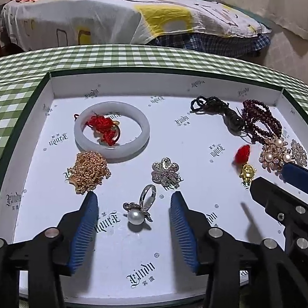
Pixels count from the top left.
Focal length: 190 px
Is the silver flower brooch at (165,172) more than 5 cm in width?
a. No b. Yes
a. No
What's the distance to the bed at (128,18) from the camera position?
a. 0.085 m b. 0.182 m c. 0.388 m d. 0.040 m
c. 0.388 m
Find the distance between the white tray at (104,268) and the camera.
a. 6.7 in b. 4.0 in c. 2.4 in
b. 4.0 in
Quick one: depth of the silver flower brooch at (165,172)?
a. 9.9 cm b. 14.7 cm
b. 14.7 cm
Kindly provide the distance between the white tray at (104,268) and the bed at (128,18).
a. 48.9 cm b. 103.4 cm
a. 48.9 cm
